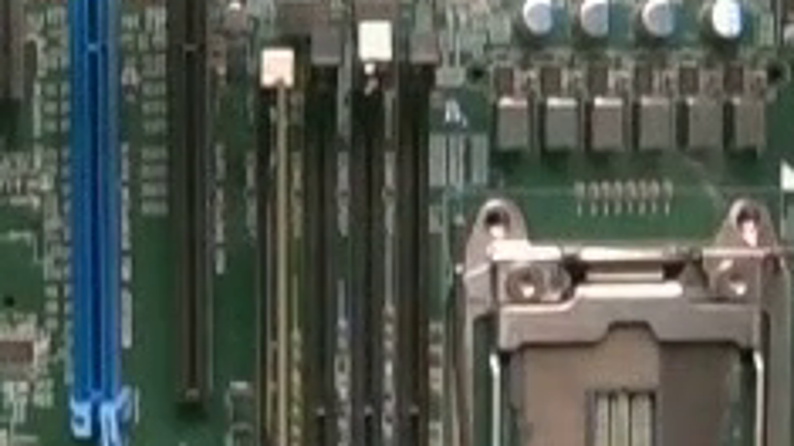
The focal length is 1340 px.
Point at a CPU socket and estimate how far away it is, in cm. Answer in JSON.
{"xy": [619, 369], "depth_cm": 29.3}
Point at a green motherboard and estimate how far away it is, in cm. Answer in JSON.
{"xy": [201, 126], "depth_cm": 28.5}
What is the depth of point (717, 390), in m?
0.294
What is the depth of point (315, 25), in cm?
28.6
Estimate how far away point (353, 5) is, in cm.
29.0
